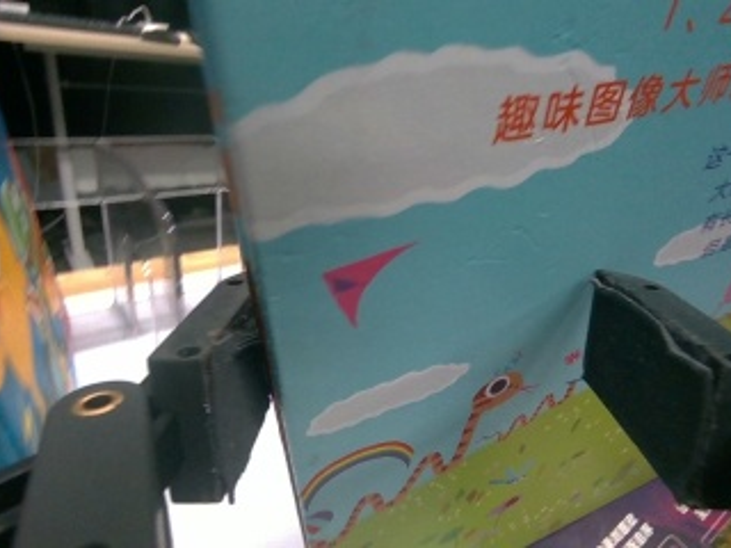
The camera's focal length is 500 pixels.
[request] What's the distance to point (78, 144) from the camera position? Answer in a sentence.
[reply] It's 30.5 cm away.
[request] Which has the larger distance to the camera, point (458, 403) or point (368, 151)? Answer in a sentence.
[reply] Point (458, 403) sits farther back.
[request] Not the pixel distance, the real one: how far is point (565, 69) from point (458, 403)? Answer in a sentence.
[reply] It's about 6.2 cm.
[request] What's the camera's distance to point (238, 423)? Tell me briefly.
[reply] Looks like 7.6 cm.
[request] what depth is point (558, 110) at
Answer in a sentence.
[reply] It's roughly 6.8 cm from the lens.
[request] Along the viewing direction, how far away is point (565, 69)? Tell me briefly.
[reply] Depth: 6.5 cm.
[request] Looking at this photo, what's the depth of point (537, 147)? Answer in a sentence.
[reply] It's 7.0 cm away.
